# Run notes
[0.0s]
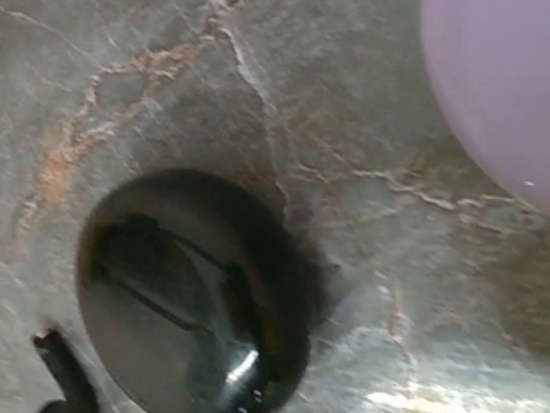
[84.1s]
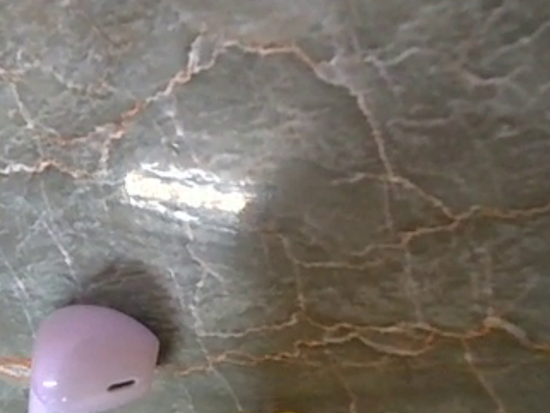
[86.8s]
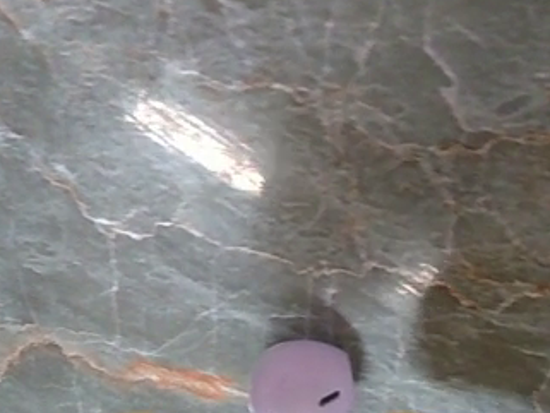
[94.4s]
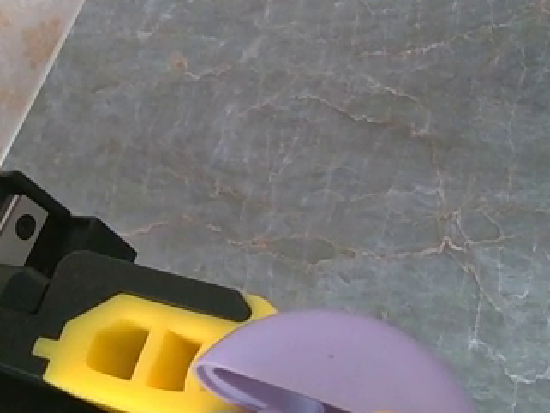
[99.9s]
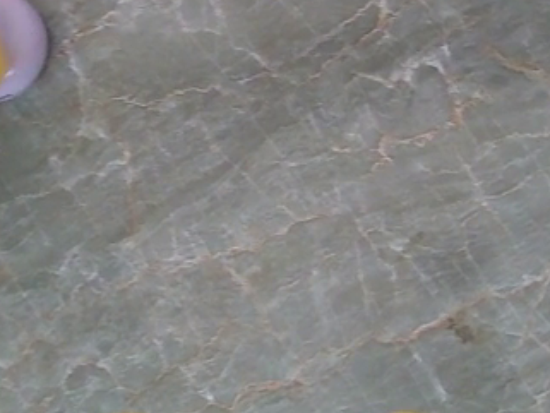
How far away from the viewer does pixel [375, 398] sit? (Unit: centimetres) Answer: Somewhere near 25.2 centimetres.
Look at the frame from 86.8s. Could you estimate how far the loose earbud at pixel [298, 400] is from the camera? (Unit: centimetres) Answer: It's roughly 10.0 centimetres from the lens.
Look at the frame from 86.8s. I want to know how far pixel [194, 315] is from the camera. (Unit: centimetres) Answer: 11.4 centimetres from the camera.
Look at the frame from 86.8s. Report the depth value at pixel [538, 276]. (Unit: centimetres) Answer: That's 9.0 centimetres.
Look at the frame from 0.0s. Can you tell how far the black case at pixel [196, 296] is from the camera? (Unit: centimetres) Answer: It's about 10.7 centimetres away.
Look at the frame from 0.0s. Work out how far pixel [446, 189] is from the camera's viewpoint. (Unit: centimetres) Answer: Close to 9.9 centimetres.
